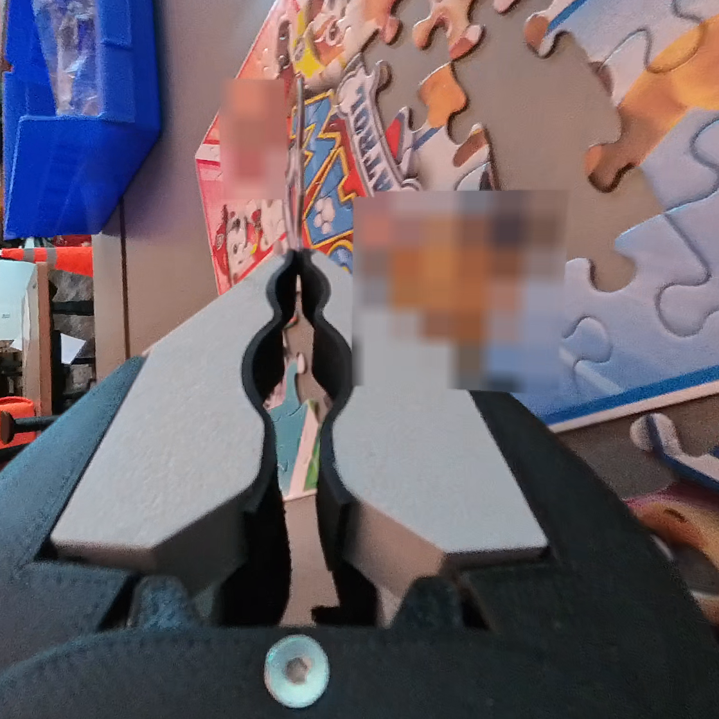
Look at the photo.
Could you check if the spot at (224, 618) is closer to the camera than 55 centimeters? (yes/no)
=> yes
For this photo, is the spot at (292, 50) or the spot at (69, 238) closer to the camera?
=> the spot at (292, 50)
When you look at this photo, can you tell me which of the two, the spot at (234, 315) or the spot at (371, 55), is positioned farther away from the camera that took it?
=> the spot at (371, 55)
